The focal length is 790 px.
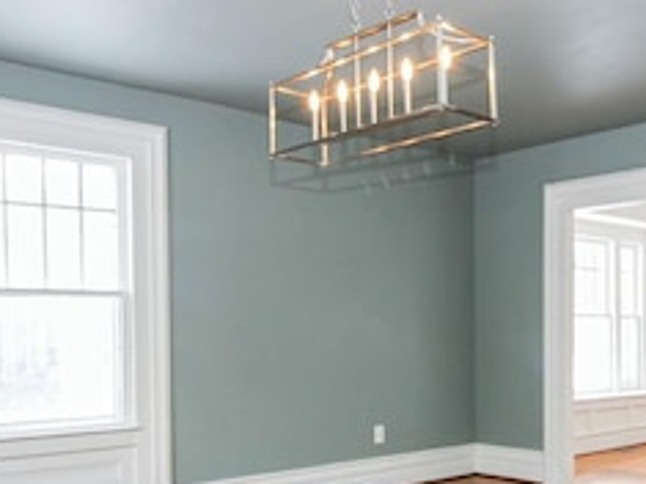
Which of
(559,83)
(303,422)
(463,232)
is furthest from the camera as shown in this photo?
(463,232)

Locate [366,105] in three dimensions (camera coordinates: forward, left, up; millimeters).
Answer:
(5428, -332, 867)

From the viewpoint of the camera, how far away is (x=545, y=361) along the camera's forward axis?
19.7 feet

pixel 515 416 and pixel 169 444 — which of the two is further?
pixel 515 416

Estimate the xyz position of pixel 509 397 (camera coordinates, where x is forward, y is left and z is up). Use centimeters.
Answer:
(627, -155, -128)

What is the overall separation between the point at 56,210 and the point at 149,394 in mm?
1182

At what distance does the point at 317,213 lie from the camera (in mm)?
5852

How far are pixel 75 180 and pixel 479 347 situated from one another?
3.37m

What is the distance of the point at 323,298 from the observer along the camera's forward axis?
5.80 metres

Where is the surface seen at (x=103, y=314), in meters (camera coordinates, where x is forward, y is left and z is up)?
(5.02, 1.26, -0.47)

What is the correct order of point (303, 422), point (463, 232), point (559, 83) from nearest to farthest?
point (559, 83) → point (303, 422) → point (463, 232)

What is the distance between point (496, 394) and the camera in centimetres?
639

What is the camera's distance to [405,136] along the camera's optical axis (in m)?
6.13

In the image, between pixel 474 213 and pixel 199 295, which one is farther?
pixel 474 213

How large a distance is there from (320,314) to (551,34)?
266 centimetres

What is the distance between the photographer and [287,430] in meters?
5.51

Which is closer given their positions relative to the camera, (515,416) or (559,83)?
(559,83)

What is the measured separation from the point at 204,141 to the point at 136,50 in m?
1.00

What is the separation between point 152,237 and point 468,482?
3.09 m

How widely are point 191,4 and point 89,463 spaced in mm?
2623

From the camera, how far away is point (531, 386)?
20.0 feet

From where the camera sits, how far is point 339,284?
5.89 meters

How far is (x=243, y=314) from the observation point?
17.8ft
